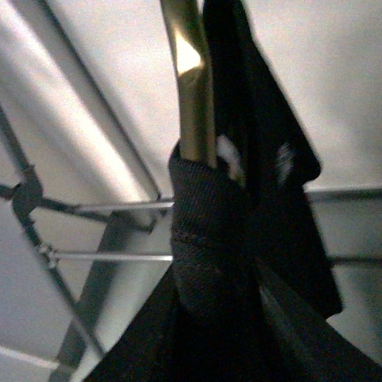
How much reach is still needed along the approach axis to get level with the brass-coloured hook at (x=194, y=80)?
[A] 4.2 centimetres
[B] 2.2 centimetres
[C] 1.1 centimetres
[C]

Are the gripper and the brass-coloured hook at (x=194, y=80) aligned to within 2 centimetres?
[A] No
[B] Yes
[A]

